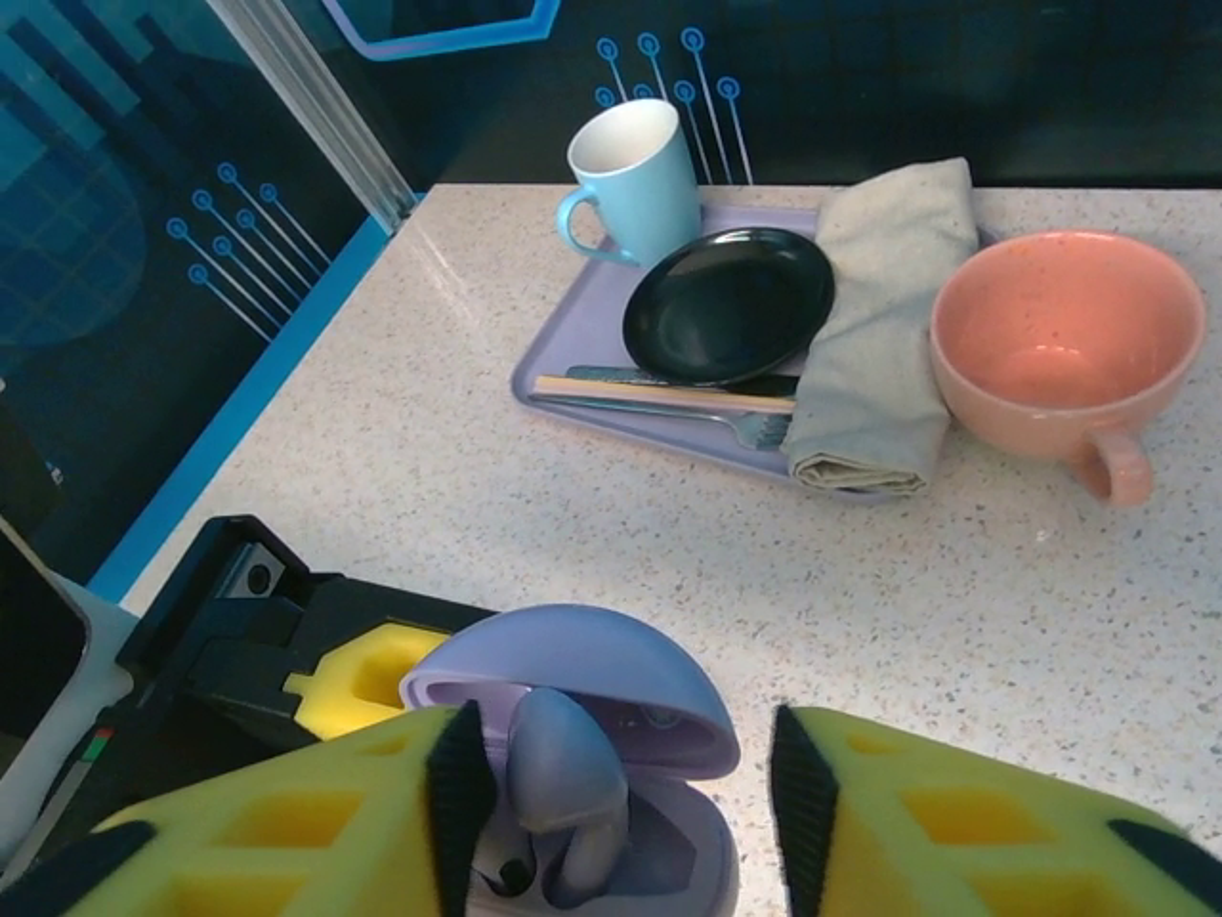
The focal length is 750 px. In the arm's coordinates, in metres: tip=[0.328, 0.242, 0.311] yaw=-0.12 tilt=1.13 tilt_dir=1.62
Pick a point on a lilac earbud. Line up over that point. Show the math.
Lilac earbud: pixel (566, 778)
Going straight down, the gripper lands at: (671, 781)
Gap right in the picture: about -0.008 m
Gap up in the picture: about -0.004 m
Picture right, in the arm's axes = (cos(yaw), sin(yaw)) = (cos(-0.12), sin(-0.12)) = (0.993, -0.120)
Picture up, in the arm's axes = (-sin(yaw), cos(yaw)) = (0.120, 0.993)
Move = gap right * picture right + gap up * picture up = -0.008 * (0.993, -0.120) + (-0.004) * (0.120, 0.993) = (-0.008, -0.003) m
Goal = tip + move = (0.328, 0.242) + (-0.008, -0.003) = (0.320, 0.239) m
Length of the move = sqrt((-0.008)^2 + (-0.003)^2) = 0.009 m
Lined up already (within 0.02 m)? 0.009 < 0.02, so yes
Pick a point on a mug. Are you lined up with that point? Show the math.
Mug: pixel (1066, 335)
Going straight down, the gripper lands at: (671, 781)
Gap right in the picture: about 0.167 m
Gap up in the picture: about 0.278 m
Picture right, in the arm's axes = (cos(yaw), sin(yaw)) = (cos(-0.12), sin(-0.12)) = (0.993, -0.120)
Picture up, in the arm's axes = (-sin(yaw), cos(yaw)) = (0.120, 0.993)
Move = gap right * picture right + gap up * picture up = 0.167 * (0.993, -0.120) + 0.278 * (0.120, 0.993) = (0.199, 0.256) m
Goal = tip + move = (0.328, 0.242) + (0.199, 0.256) = (0.527, 0.498) m
Length of the move = sqrt(0.199^2 + 0.256^2) = 0.324 m
Lined up (within 0.02 m)? 0.324 >= 0.02, so no
